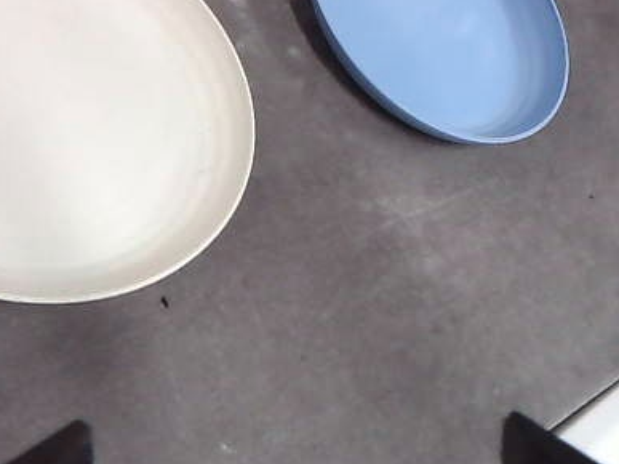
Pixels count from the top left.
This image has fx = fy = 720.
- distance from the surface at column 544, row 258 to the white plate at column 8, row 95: 12.7 in.
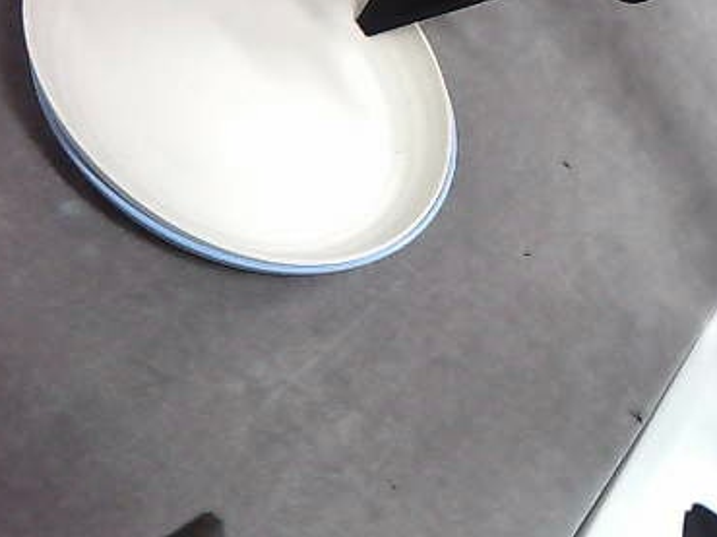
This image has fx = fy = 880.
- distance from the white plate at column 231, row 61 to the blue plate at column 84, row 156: 4.3 in.
